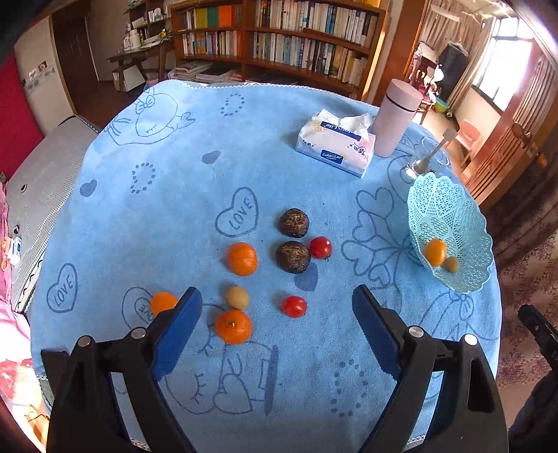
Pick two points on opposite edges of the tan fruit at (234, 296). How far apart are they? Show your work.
True span ≈ 2.6 cm
Opposite edges: (225, 295), (249, 299)
Span in pixels = √((249 − 225)² + (299 − 295)²) = 24 px
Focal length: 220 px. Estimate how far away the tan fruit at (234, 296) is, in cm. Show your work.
Distance from the camera = focal length × true span / span in pixels = 220 × 2.6 / 24 = 23.8 cm
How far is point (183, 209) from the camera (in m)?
0.291
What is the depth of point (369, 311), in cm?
8.8
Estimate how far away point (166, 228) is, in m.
0.275
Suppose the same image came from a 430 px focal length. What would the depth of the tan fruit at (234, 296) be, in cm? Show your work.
Distance from the camera = focal length × true span / span in pixels = 430 × 2.6 / 24 = 46.6 cm
